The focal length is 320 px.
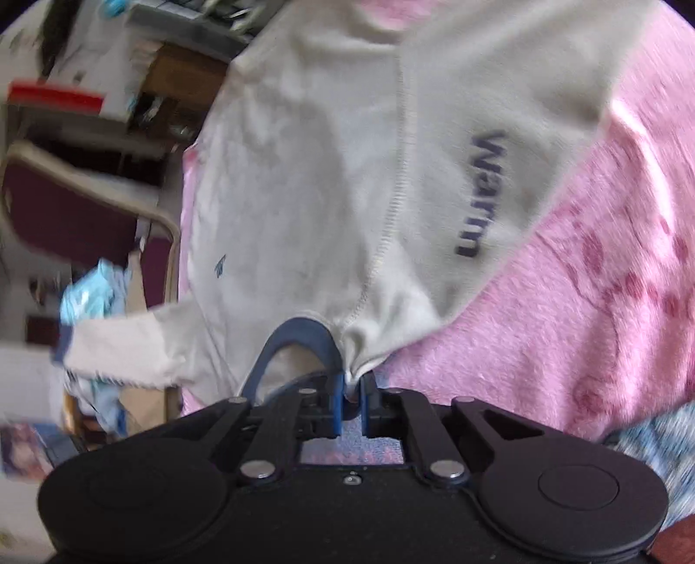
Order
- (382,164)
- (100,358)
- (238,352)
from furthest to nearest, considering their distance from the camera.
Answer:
(100,358)
(238,352)
(382,164)

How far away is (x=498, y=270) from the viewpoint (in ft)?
0.43

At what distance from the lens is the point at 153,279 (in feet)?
1.75

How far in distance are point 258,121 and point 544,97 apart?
0.33 m

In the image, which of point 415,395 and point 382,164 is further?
point 382,164

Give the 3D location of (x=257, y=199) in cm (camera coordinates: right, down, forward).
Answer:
(-9.6, -10.1, 30.2)

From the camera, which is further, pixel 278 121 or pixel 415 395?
pixel 278 121

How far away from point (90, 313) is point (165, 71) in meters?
2.03

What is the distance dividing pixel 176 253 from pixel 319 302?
48.0 centimetres

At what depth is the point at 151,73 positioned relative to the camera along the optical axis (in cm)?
144.3

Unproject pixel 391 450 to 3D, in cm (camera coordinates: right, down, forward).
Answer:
(2.0, 8.2, 16.2)

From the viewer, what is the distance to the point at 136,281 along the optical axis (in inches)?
20.72

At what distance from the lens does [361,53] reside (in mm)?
212

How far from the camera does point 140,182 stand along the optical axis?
2992 millimetres

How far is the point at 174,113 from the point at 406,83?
2.51 metres

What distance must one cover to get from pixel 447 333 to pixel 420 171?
88 millimetres

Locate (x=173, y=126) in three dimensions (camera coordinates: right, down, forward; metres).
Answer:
(-1.400, -1.351, 1.957)

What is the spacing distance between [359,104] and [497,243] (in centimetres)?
14.9

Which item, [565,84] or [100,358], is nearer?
[565,84]

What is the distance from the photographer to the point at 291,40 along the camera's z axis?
0.32m

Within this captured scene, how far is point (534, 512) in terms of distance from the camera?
0.04m

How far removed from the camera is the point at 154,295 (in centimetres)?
51.9

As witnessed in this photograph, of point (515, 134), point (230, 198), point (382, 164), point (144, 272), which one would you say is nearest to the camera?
point (515, 134)
